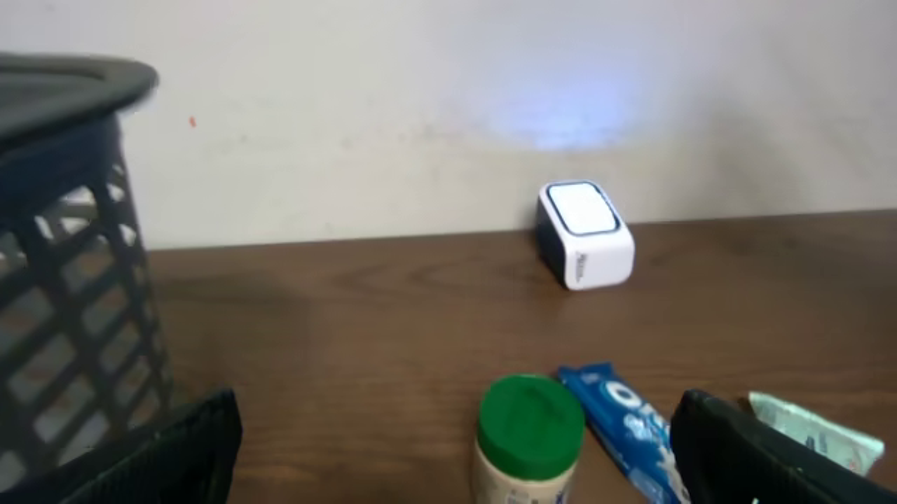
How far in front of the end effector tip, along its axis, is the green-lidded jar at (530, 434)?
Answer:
approx. 12.7 cm
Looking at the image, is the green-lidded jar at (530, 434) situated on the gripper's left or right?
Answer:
right
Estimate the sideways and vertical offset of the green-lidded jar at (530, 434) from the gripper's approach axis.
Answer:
4.8 cm right, then 14.7 cm down
